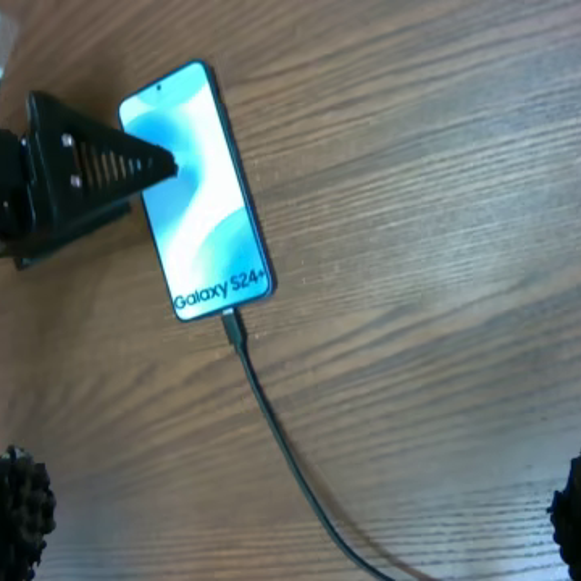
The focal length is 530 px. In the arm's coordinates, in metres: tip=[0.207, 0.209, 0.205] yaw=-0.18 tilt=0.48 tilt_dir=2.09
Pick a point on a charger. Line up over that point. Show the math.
Charger: at (270, 422)
Spot straight below the gripper: (437, 326)
Gap right in the image ≈ -0.105 m
Gap up in the image ≈ -0.067 m
Image right, in the arm's axes = (cos(yaw), sin(yaw)) = (cos(-0.18), sin(-0.18)) = (0.984, -0.179)
Image up, in the arm's axes = (-sin(yaw), cos(yaw)) = (0.179, 0.984)
Move = gap right · image right + gap up · image up = -0.105 · (0.984, -0.179) + (-0.067) · (0.179, 0.984) = (-0.115, -0.047) m
Target = tip + move = (0.207, 0.209) + (-0.115, -0.047) = (0.092, 0.162) m
Length of the move = √((-0.115)² + (-0.047)²) = 0.124 m
Lined up already (within 0.02 m)? 0.124 ≥ 0.02, so no
